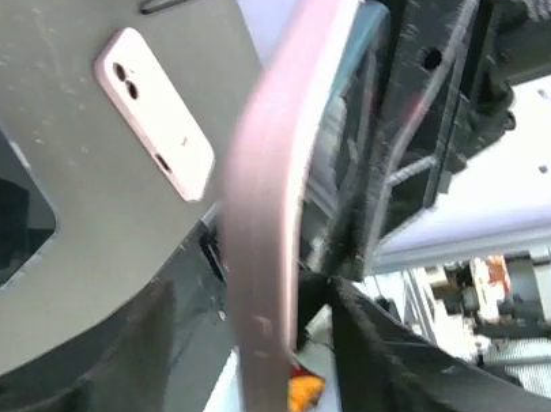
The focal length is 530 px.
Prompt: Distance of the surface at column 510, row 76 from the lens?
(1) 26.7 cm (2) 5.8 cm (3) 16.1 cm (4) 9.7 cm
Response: (1) 26.7 cm

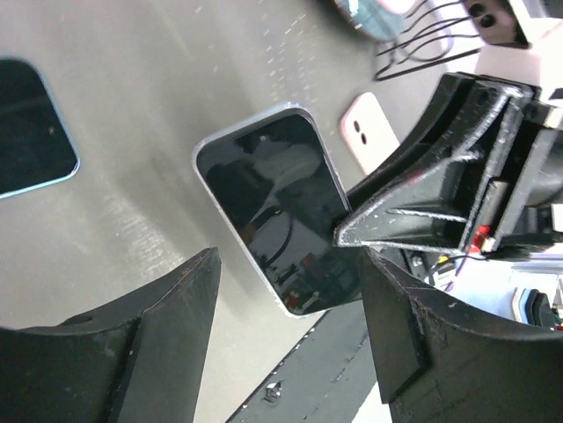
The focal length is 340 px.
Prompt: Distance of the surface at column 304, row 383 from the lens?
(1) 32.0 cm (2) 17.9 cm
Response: (1) 32.0 cm

